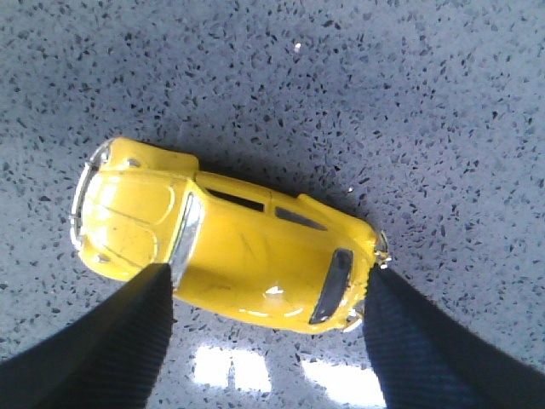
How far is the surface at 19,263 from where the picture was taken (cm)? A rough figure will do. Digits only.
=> 17
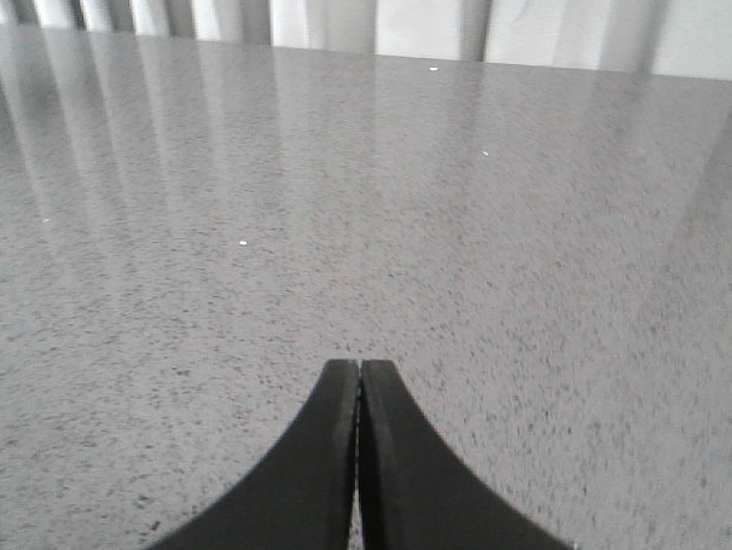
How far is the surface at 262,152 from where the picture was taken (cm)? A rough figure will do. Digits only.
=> 51
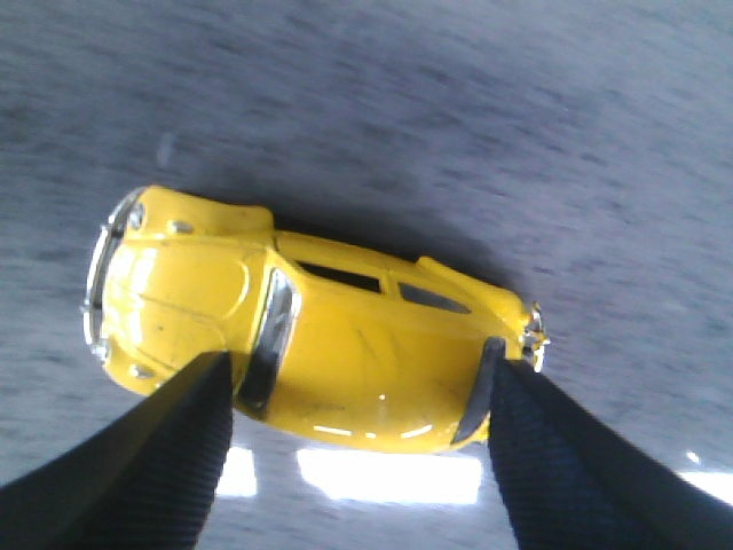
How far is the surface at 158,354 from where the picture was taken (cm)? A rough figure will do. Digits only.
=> 11
